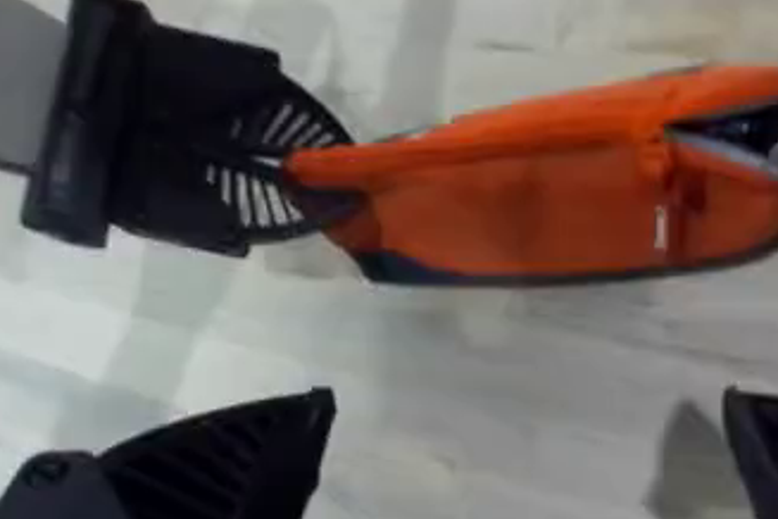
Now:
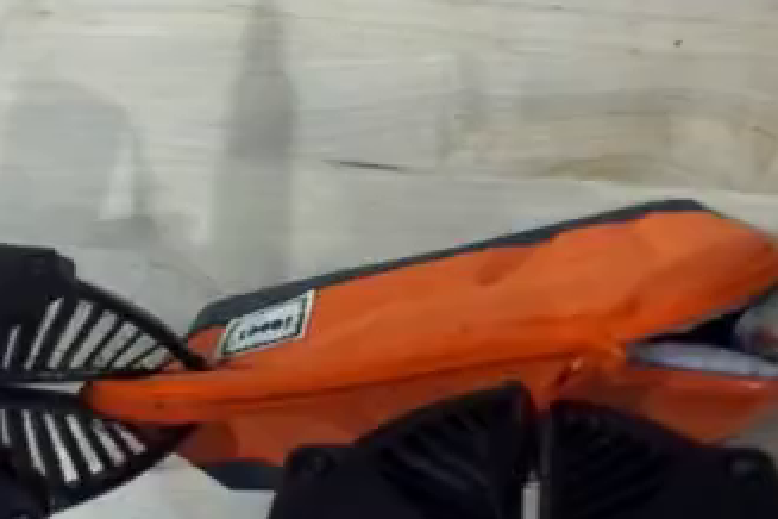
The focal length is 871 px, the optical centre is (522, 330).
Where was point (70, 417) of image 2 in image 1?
[270, 184]
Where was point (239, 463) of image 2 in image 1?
[379, 254]
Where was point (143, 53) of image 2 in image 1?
out of view
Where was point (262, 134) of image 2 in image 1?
[428, 25]
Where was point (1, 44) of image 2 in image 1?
out of view
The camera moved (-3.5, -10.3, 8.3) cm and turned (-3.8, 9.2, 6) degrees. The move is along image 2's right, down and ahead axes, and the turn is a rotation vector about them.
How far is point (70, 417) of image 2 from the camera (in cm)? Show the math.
Match in image 1: (270, 184)
Lens distortion: small
Corrected for the turn = (270, 184) rotated by (3.8, -9.2, -6) degrees = (87, 149)
Disparity in y = 149 - 417 = -268 px
Pixels from centre = 149 - 330 = -181 px
Depth = (focal length * move down - pixels from centre * move ahead) / disparity = (871 * (-10.3) - (-181) * 8.3) / (-268) = (-8971.3 - (-1502.3)) / (-268) = -7469 / (-268) = 27.9 cm
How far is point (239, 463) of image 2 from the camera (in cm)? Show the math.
Match in image 1: (379, 254)
Lens distortion: small
Corrected for the turn = (379, 254) rotated by (3.8, -9.2, -6) degrees = (218, 215)
Disparity in y = 215 - 463 = -248 px
Pixels from centre = 215 - 330 = -115 px
Depth = (focal length * move down - pixels from centre * move ahead) / disparity = (871 * (-10.3) - (-115) * 8.3) / (-248) = (-8971.3 - (-954.5)) / (-248) = -8016.8 / (-248) = 32.3 cm
